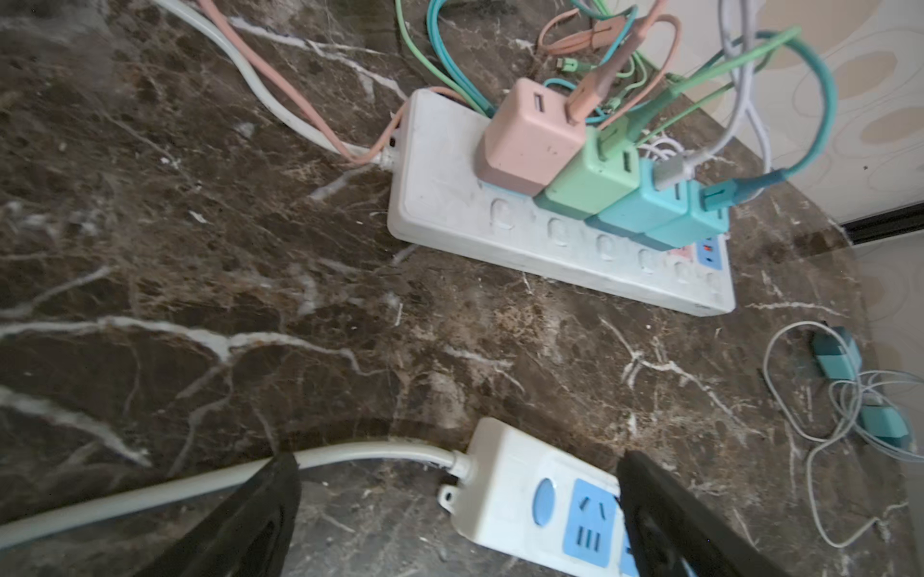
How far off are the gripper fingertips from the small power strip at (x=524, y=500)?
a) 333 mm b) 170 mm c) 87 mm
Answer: c)
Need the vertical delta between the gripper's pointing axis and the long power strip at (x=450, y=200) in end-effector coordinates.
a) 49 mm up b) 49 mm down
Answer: a)
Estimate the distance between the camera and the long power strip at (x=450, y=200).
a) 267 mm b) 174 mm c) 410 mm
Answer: b)
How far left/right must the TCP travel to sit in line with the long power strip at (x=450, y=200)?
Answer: 4 mm to the left
